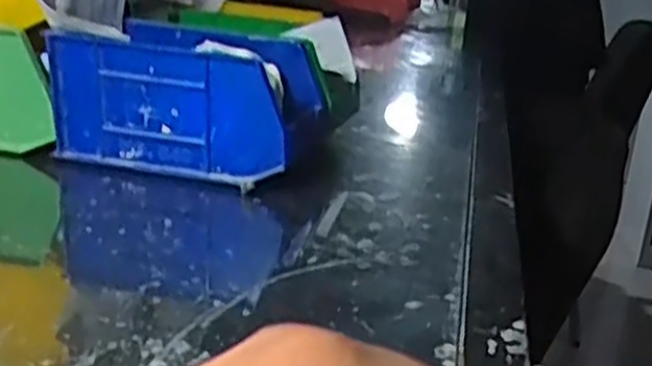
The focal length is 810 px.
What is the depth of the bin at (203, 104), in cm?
58.7
